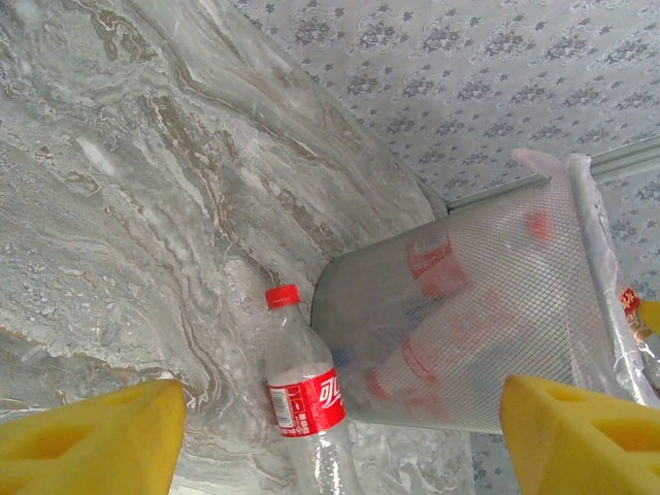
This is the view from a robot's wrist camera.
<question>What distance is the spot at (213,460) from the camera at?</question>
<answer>31.8 cm</answer>
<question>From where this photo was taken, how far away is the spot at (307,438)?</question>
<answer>34.0 cm</answer>
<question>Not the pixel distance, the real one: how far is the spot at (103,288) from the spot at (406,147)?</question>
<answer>59.8 cm</answer>
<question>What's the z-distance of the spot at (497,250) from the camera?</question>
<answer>33.7 cm</answer>
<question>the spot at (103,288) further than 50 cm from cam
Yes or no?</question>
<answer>no</answer>
